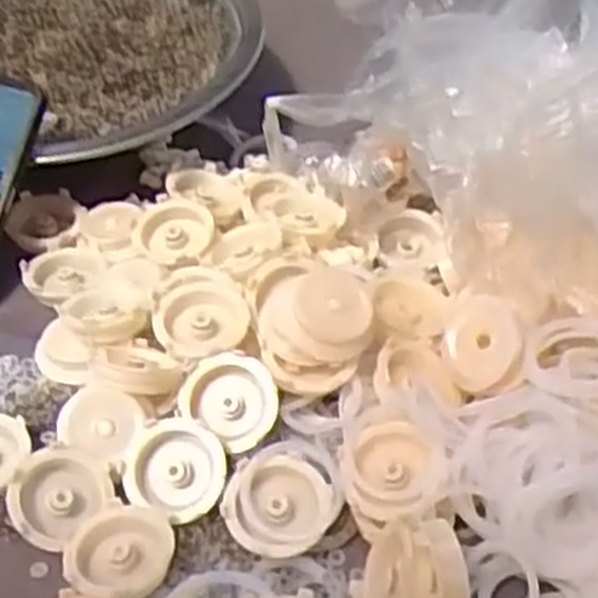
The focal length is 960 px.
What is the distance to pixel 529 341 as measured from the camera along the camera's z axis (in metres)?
0.51

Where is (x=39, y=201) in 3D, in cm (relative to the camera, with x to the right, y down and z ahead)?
(-18.2, -6.9, 67.2)

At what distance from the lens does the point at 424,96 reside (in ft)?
1.98

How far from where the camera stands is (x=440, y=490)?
18.34 inches

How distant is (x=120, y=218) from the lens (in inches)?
25.86

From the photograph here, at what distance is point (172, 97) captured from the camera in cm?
71.0

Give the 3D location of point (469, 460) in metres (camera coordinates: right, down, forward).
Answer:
(0.083, 0.079, 0.475)

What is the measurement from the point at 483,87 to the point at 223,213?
0.19 metres

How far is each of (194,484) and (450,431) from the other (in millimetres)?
135

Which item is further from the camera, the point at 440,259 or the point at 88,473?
the point at 440,259

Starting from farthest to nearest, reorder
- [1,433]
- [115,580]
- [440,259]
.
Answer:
1. [440,259]
2. [1,433]
3. [115,580]

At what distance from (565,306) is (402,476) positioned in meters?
0.13

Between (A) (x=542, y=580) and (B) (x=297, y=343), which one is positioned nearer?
(A) (x=542, y=580)

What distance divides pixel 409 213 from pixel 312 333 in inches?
6.95

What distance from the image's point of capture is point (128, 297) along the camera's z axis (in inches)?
22.41

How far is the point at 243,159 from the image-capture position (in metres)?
0.73

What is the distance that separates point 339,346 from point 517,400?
9.7 cm

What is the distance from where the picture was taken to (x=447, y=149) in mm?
607

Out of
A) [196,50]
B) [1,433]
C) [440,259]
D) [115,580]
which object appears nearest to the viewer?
[115,580]

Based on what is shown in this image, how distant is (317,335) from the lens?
518 millimetres

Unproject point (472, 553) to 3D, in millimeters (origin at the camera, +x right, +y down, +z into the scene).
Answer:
(85, 125, 470)

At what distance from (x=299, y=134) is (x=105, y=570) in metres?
0.40

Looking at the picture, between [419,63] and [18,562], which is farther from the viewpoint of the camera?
[419,63]
